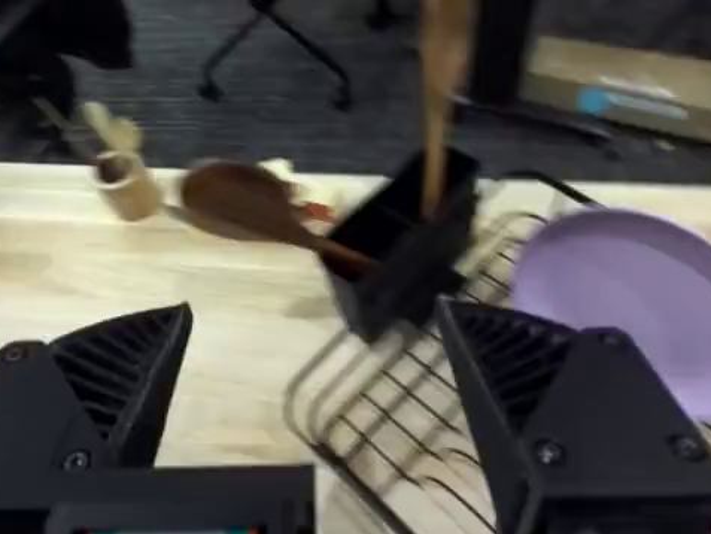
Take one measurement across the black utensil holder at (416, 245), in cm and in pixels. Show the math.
Actual size ≈ 14.9 cm
Edge pixels: (340, 311), (475, 187)
Apparent size = √((475 − 340)² + (311 − 187)²) = 183 px
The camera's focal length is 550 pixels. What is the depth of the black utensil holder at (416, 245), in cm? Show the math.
Distance from the camera = focal length × actual size ÷ apparent size = 550 × 14.9 ÷ 183 = 44.8 cm
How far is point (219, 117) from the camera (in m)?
2.11
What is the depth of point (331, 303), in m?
0.54
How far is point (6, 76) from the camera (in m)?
1.40
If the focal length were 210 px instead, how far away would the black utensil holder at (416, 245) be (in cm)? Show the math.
Distance from the camera = focal length × actual size ÷ apparent size = 210 × 14.9 ÷ 183 = 17.1 cm
